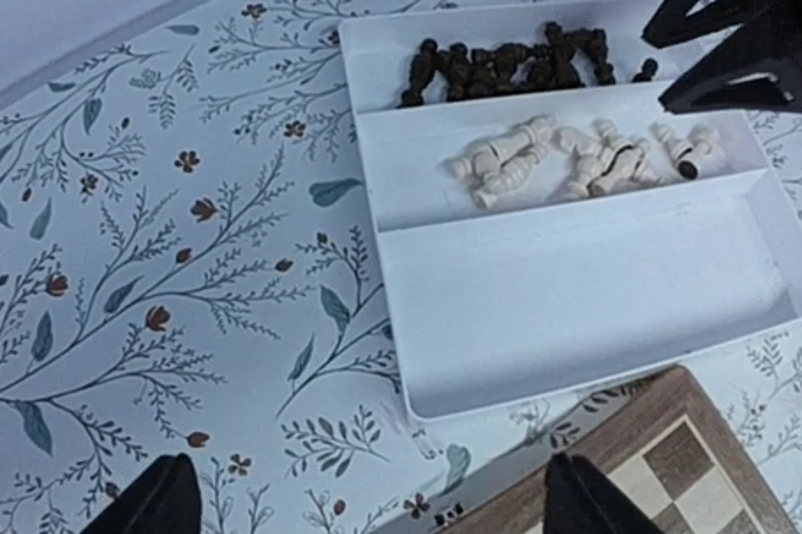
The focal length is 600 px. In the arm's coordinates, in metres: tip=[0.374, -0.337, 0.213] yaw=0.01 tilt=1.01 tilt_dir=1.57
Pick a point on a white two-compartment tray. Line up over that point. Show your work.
White two-compartment tray: at (526, 298)
Spot straight below the gripper: (370, 514)
Offset right in the image ≈ 0.088 m
Offset up in the image ≈ 0.115 m
Image right, in the arm's axes = (cos(yaw), sin(yaw)) = (cos(0.01), sin(0.01)) = (1.000, 0.010)
Image up, in the arm's axes = (-sin(yaw), cos(yaw)) = (-0.010, 1.000)
Move = offset right × image right + offset up × image up = 0.088 × (1.000, 0.010) + 0.115 × (-0.010, 1.000) = (0.087, 0.116) m
Target = tip + move = (0.374, -0.337) + (0.087, 0.116) = (0.461, -0.221) m
Length of the move = √(0.087² + 0.116²) = 0.145 m
Lined up before the move (within 0.02 m)? 0.145 ≥ 0.02, so no
